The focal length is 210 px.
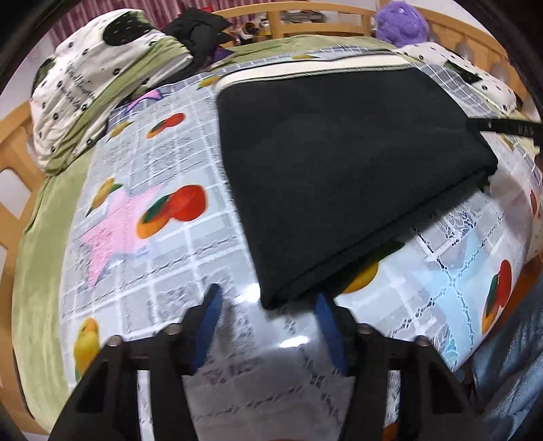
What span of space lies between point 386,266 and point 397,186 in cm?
5.9

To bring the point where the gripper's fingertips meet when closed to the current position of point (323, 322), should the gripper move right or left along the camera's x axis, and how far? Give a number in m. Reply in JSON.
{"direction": "right", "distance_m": 0.029}

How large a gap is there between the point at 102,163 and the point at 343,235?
0.445 metres

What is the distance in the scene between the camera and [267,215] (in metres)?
0.133

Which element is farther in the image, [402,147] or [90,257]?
[90,257]

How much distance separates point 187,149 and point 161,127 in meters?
0.139

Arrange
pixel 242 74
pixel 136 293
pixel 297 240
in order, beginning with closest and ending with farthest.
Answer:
pixel 297 240
pixel 136 293
pixel 242 74

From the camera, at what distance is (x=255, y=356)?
11.3 cm

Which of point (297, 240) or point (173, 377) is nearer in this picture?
point (173, 377)

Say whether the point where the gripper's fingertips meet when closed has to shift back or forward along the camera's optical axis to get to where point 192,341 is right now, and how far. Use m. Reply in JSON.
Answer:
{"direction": "back", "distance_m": 0.058}

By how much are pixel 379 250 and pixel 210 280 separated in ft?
0.413

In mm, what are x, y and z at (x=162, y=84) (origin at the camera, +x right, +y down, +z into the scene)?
(-302, -431, 424)

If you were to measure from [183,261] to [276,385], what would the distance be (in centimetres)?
11.6

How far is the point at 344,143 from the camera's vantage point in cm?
15.1

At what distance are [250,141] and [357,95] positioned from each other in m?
0.145

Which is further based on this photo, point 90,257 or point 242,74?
point 242,74

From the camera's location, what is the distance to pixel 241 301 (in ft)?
0.442

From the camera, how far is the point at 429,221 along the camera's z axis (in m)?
0.139

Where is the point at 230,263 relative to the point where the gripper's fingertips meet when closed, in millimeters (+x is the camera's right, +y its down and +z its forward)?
(-27, -14, 21)

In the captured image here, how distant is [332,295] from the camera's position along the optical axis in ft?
0.412

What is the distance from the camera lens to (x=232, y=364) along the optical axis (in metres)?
0.112

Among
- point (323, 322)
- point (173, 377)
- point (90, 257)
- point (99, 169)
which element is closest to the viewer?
point (173, 377)

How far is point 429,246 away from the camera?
5.05 inches

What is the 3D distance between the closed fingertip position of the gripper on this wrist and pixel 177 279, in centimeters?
7.4

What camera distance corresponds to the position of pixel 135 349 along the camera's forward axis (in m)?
0.064

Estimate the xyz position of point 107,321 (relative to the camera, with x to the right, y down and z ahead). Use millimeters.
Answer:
(-147, 79, 137)

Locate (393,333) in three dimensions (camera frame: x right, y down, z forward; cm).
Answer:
(8.1, 6.3, 10.5)
